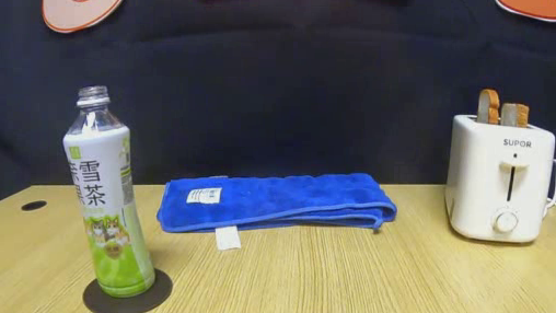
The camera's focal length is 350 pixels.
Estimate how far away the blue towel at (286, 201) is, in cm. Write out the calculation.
True size ≈ 35.4 cm
Opposite edges: (161, 204), (389, 200)
Apparent size = √((389 − 161)² + (204 − 200)²) = 228 px
Distance from the camera = focal length × true size / apparent size = 350 × 35.4 / 228 = 54.3 cm
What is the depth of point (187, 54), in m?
0.555
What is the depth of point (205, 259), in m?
0.398
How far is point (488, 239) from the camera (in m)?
0.410
